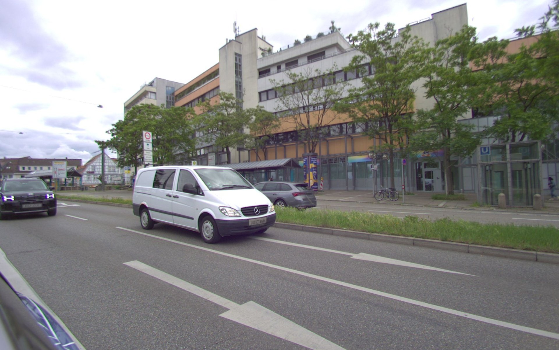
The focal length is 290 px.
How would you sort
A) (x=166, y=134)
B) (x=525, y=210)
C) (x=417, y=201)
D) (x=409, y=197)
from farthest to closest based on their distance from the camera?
(x=166, y=134) > (x=409, y=197) > (x=417, y=201) > (x=525, y=210)

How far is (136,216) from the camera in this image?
363 inches

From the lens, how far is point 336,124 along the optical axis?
124 feet

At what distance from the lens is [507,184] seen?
16484 millimetres

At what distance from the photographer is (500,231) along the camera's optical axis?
597cm

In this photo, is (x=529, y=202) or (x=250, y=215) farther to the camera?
(x=529, y=202)

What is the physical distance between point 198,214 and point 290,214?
11.8 feet

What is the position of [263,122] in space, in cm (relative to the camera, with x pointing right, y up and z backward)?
(-159, 682, -3955)

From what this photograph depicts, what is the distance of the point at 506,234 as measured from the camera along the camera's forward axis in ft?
18.6

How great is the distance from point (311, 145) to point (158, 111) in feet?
71.7

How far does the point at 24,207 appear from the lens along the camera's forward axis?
1285 centimetres

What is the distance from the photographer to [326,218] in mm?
8403

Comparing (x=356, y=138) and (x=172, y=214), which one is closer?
(x=172, y=214)

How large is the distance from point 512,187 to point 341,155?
20.1 meters

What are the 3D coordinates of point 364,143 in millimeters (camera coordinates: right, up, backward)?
(10859, 3570, -35259)

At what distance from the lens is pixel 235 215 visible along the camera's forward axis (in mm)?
7338

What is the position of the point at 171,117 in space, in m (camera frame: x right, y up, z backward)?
(-15.30, 8.00, -42.84)

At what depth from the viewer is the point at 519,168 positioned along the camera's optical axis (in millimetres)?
16212

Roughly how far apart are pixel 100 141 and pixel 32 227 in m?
39.9

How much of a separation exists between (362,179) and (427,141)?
45.9 ft

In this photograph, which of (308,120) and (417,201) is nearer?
(417,201)

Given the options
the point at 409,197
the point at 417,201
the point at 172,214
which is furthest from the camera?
the point at 409,197

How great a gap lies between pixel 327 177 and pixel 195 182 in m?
30.3
